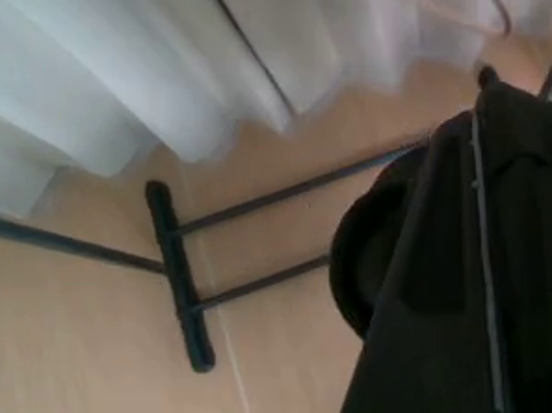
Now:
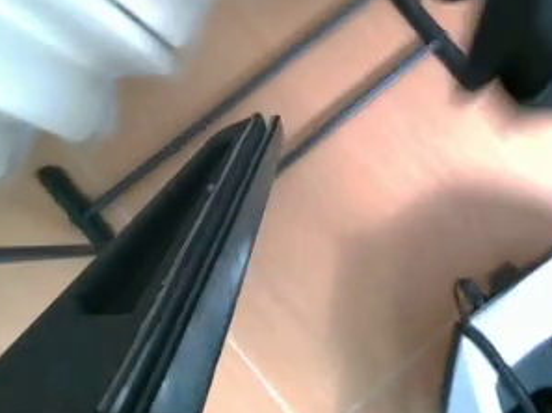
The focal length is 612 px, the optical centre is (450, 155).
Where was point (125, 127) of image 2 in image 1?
[231, 169]
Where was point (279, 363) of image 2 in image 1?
out of view
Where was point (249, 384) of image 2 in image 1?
out of view
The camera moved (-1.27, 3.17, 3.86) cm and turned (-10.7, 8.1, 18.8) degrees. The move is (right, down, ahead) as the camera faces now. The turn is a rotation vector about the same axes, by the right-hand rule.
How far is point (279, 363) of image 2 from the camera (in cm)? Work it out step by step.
In image 1: out of view, so can't triangulate
Depth by eye ≈ 116.3 cm
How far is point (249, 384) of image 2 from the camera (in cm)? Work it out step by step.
In image 1: out of view, so can't triangulate
Depth by eye ≈ 115.2 cm
